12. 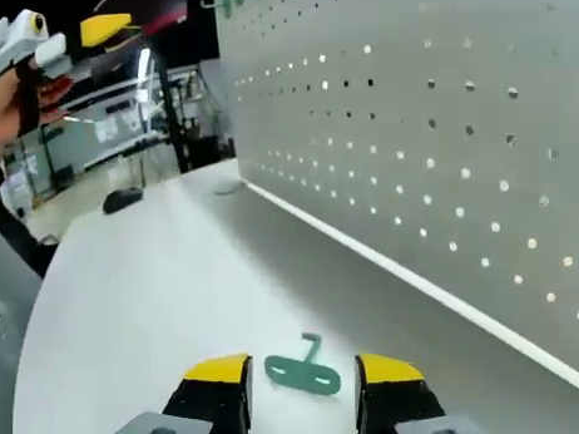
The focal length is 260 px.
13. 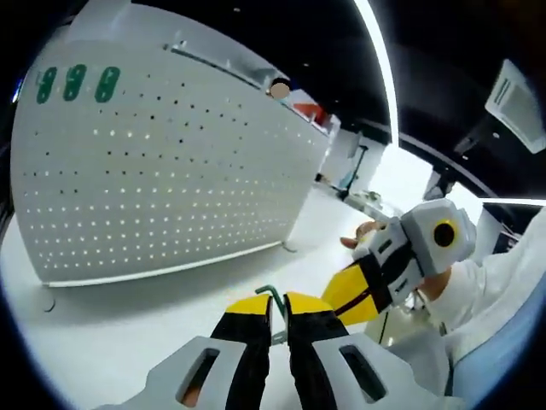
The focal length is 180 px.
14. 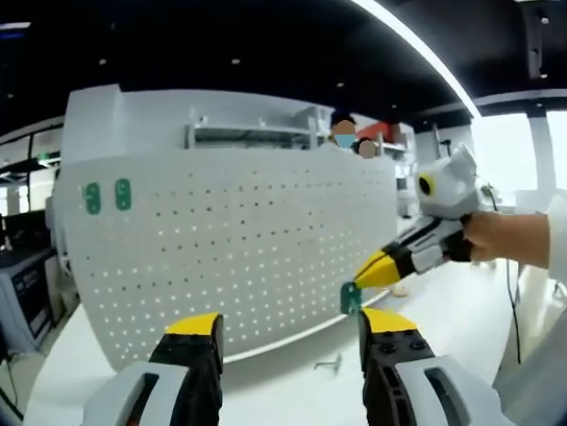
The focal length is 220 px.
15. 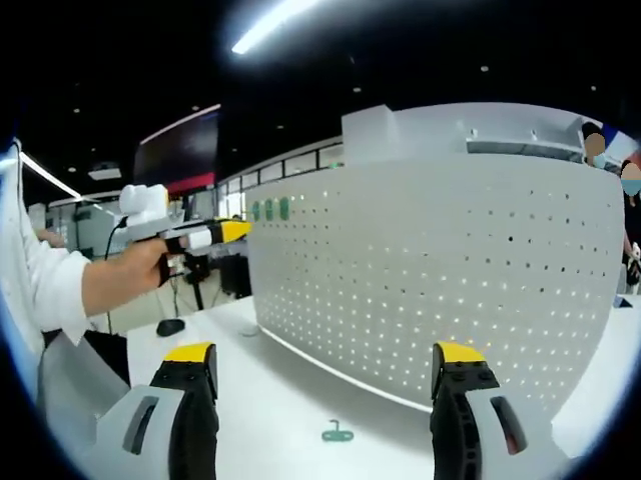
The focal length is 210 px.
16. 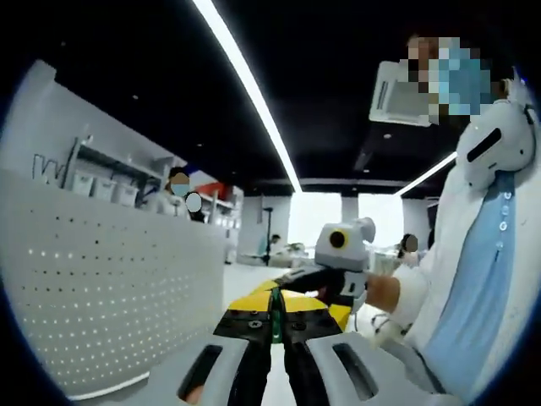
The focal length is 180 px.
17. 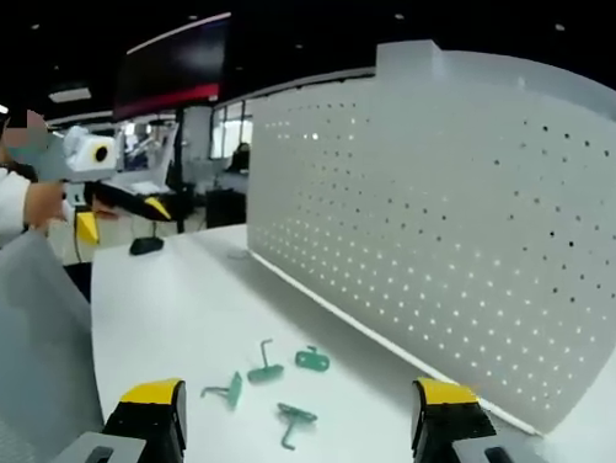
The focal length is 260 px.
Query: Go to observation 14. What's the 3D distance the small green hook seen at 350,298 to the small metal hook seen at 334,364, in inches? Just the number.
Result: 7.4
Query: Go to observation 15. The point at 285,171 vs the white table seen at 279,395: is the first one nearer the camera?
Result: no
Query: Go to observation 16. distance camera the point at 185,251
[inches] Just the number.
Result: 15.3
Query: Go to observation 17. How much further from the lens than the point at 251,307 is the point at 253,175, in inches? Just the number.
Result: 6.2
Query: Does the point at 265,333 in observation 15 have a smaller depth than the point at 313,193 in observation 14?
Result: no
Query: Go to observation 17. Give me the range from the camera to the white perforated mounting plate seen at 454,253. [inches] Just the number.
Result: 10.5
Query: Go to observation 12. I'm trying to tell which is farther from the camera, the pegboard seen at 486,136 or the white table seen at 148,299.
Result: white table
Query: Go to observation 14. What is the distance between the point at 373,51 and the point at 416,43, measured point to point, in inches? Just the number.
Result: 27.2
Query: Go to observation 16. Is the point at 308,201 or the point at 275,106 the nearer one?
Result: point at 275,106
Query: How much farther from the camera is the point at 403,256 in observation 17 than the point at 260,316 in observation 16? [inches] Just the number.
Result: 9.6
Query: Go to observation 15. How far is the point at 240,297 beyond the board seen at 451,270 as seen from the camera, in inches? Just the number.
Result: 92.5
